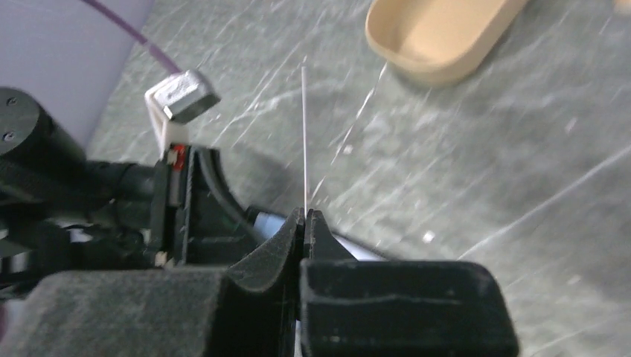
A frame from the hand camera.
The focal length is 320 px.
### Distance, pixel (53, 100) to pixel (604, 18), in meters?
0.752

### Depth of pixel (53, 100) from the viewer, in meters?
0.560

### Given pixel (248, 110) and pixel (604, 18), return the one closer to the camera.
pixel (604, 18)

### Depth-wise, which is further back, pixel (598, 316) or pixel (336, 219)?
pixel (336, 219)

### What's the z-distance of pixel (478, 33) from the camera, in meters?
0.232

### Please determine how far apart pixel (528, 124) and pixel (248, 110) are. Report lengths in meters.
0.299

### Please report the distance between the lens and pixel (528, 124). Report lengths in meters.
0.244

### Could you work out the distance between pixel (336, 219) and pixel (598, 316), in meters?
0.201

